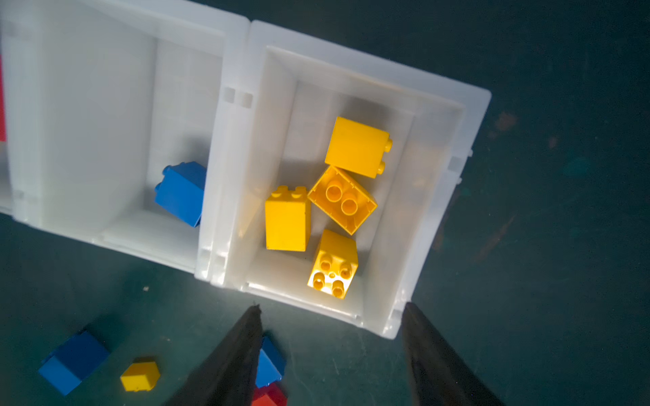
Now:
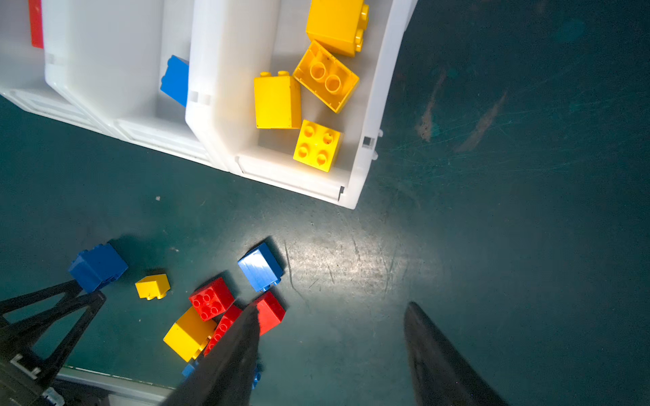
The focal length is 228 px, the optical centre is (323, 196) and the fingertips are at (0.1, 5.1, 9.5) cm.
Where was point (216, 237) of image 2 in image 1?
[214, 329]
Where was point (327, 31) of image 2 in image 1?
[349, 164]
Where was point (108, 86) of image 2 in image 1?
[89, 204]
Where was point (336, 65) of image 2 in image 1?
[354, 189]
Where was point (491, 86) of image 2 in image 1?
[501, 208]
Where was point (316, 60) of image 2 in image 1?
[333, 183]
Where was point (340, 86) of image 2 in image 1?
[356, 209]
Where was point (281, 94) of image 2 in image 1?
[295, 219]
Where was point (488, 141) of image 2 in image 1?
[495, 256]
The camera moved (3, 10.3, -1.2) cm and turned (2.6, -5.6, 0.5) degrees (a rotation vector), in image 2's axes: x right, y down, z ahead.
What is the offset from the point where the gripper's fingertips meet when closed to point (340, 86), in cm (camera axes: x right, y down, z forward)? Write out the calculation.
Same point in image 1: (356, 209)
Lens distortion: small
With the camera's turn undone = (356, 209) rotated by (-2.6, 5.6, -0.5) degrees = (379, 219)
Shift in y = 219 - 86 = 133 px
Pixels from centre = 219 - 196 = 23 px
Depth = (focal length × move down - pixels from centre × move ahead) / shift = (228 × 10.3 - 23 × (-1.2)) / 133 = (2348.4 - (-27.6)) / 133 = 2376 / 133 = 17.9 cm
Right of the camera ≈ 1.3 cm
Down from the camera ≈ -8.1 cm
From the fingertips = (right, down, depth) - fingertips = (1.3, -8.1, 17.9) - (0.1, 5.1, 9.5) = (1.2, -13.2, 8.4) cm
Between the fingers? no
